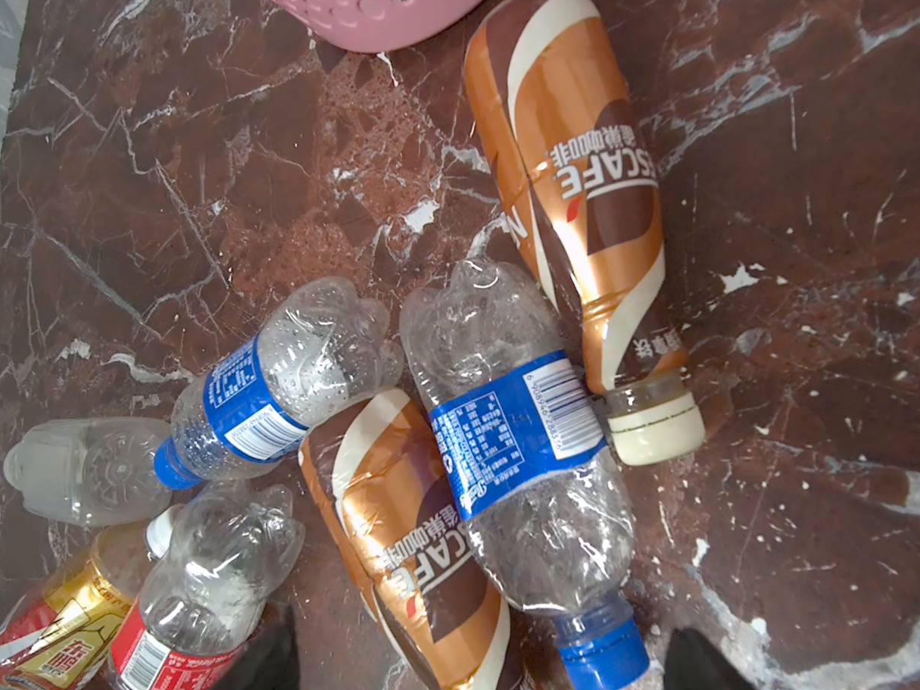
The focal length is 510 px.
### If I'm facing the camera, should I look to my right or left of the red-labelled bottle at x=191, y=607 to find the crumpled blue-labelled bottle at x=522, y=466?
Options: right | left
left

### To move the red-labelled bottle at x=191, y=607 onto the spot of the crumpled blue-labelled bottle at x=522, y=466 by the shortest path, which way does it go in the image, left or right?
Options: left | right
right

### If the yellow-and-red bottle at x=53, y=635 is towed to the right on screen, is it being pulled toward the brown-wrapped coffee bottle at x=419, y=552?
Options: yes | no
yes

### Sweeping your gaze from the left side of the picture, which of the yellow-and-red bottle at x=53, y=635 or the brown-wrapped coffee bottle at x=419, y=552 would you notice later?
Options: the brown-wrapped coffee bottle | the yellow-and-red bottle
the brown-wrapped coffee bottle

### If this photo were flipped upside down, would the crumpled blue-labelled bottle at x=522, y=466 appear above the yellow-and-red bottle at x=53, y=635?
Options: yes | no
no

